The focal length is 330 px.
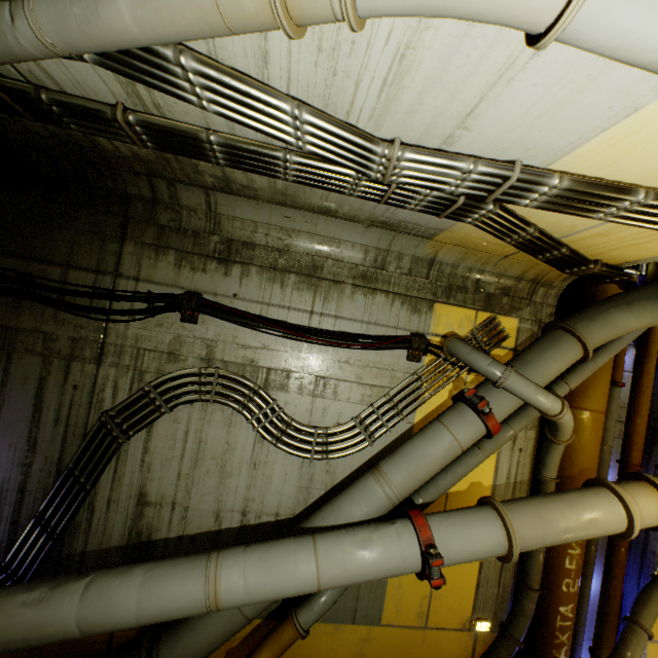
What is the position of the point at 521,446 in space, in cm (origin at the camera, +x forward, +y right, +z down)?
(479, 281, 171)

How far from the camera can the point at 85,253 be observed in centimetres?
402

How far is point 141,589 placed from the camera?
2.99 metres

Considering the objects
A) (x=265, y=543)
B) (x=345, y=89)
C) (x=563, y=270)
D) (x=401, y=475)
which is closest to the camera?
(x=345, y=89)

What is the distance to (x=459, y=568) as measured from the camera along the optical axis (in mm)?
4648

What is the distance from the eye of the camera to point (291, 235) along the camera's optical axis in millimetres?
4297

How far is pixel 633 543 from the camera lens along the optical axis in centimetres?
545

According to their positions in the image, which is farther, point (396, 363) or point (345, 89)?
point (396, 363)

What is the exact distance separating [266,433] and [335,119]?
3515 mm

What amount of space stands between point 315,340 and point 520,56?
3.37m

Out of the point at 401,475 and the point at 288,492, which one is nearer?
the point at 401,475

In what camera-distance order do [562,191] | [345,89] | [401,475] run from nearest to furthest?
[345,89], [562,191], [401,475]

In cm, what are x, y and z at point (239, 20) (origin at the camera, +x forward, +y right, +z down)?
(130, -36, -123)

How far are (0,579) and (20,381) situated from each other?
2266 mm

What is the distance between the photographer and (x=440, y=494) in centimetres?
420

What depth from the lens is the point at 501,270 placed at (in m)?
4.60

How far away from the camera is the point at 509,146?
218 cm

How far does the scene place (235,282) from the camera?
425 cm

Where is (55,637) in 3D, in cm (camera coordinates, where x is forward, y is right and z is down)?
(286, -238, 268)

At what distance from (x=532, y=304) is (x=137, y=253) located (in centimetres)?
544

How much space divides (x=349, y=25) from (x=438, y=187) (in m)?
1.59

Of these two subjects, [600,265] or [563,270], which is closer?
[600,265]

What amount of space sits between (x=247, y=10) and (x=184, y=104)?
1342 mm
